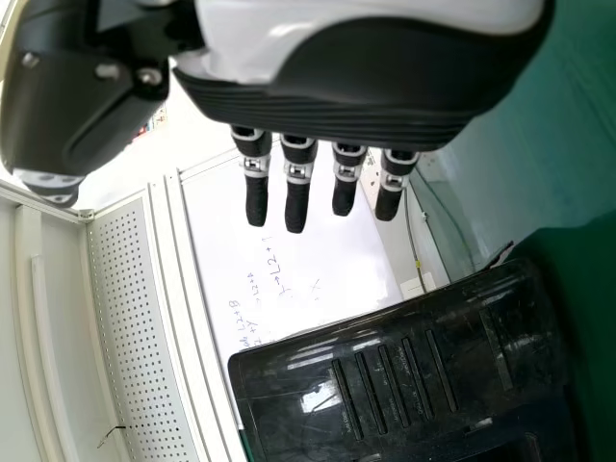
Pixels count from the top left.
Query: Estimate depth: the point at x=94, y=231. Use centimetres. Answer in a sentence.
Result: The camera is separated from the point at x=94, y=231 by 91.7 cm.
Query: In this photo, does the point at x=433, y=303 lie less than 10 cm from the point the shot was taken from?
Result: nope
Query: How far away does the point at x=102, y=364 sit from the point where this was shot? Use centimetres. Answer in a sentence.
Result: Along the camera's viewing axis, the point at x=102, y=364 is 83.3 cm out.
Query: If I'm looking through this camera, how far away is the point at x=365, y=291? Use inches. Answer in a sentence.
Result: The z-distance from the camera to the point at x=365, y=291 is 29.8 in.
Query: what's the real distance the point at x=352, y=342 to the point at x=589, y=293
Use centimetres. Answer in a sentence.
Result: The distance separating the point at x=352, y=342 and the point at x=589, y=293 is roughly 17.5 cm.
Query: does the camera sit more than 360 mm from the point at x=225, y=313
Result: yep
